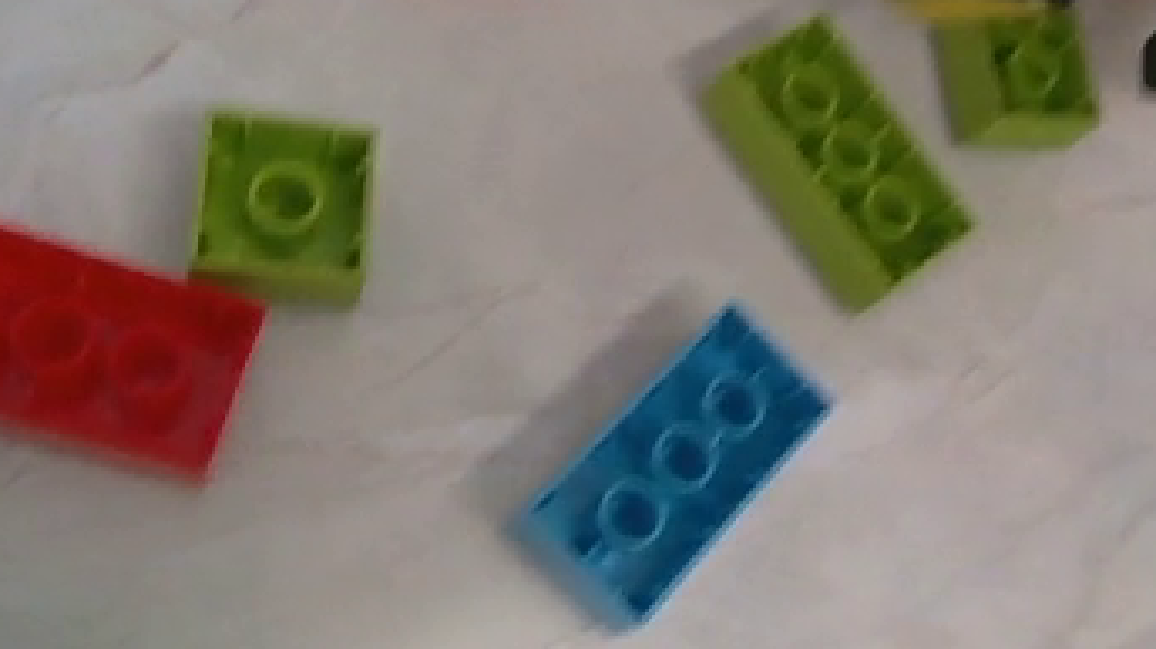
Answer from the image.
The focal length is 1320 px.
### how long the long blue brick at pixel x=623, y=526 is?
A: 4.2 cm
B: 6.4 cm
B: 6.4 cm

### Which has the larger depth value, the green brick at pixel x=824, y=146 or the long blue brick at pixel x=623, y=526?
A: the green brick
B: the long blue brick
A: the green brick

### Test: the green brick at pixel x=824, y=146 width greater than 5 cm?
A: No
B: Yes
A: No

